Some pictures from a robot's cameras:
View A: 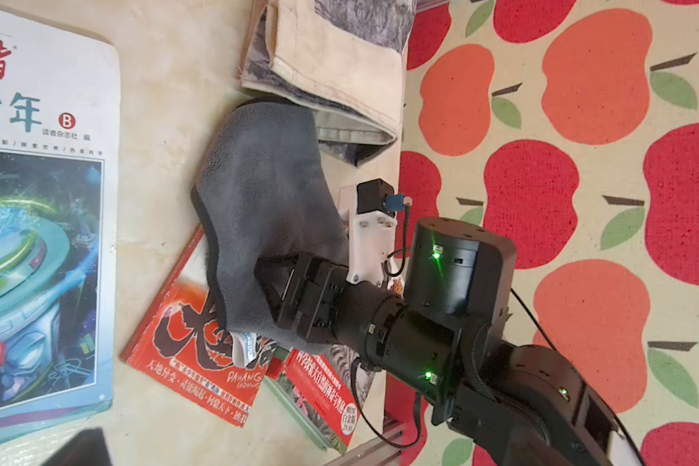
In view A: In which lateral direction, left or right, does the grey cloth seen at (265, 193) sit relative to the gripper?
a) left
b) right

a

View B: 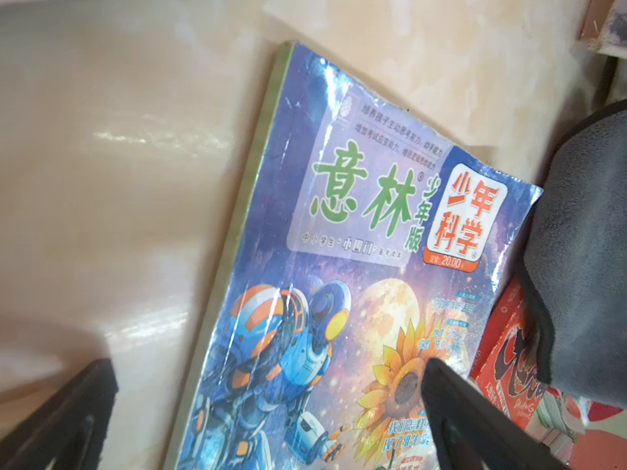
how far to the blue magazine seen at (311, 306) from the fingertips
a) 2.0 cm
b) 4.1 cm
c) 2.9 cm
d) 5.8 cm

b

